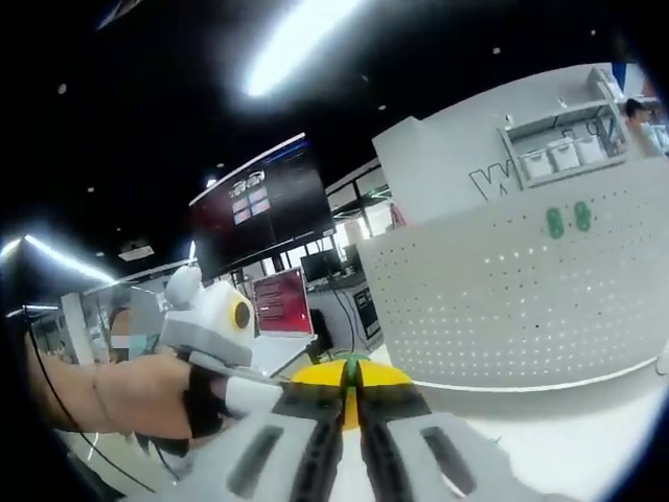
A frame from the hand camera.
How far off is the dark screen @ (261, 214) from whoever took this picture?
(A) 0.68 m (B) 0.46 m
A
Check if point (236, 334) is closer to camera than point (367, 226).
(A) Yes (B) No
A
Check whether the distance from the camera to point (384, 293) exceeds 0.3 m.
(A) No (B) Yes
B
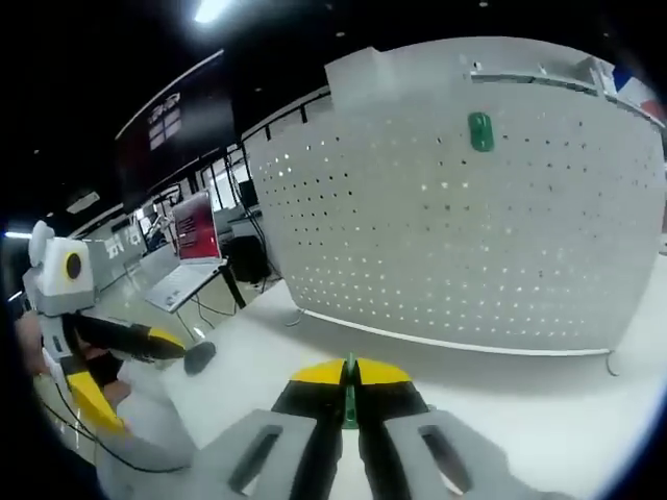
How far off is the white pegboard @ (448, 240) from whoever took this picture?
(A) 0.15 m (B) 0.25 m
B
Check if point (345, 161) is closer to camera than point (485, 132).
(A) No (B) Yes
A
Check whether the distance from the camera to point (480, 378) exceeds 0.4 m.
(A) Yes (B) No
B
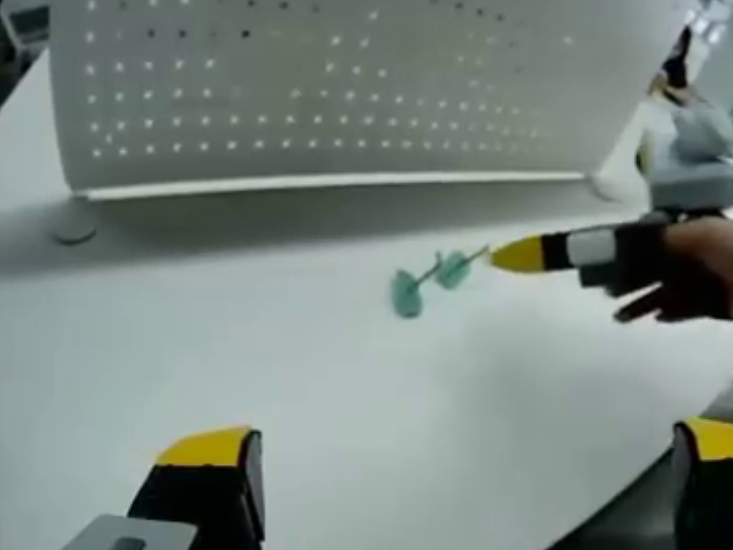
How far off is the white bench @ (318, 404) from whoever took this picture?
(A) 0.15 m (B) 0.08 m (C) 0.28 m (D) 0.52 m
C
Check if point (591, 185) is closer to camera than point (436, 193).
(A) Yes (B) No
B
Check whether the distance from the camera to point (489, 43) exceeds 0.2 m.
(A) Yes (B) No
A
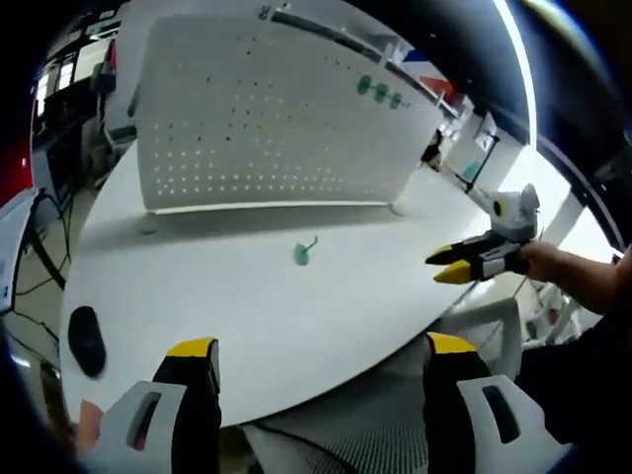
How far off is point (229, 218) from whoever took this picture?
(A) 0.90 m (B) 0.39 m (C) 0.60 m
B
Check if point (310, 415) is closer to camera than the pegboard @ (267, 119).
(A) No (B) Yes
B
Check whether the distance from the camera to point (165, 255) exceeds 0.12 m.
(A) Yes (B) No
A
